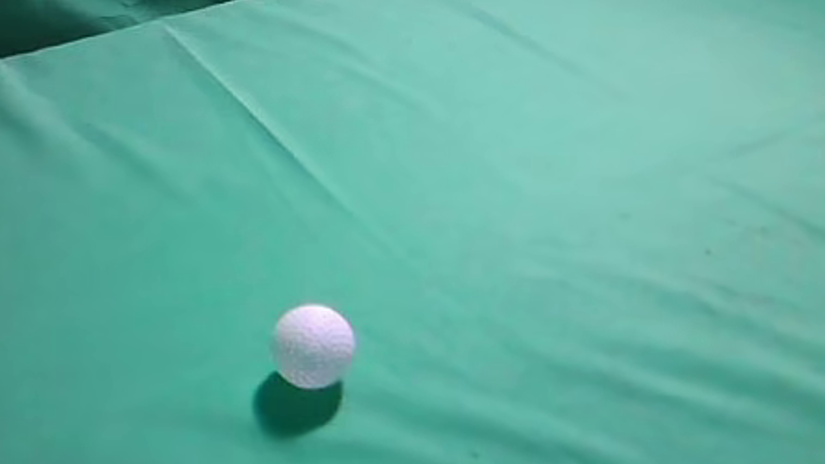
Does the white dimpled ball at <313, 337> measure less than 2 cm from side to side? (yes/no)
no
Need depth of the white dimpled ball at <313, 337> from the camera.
approx. 41.2 cm
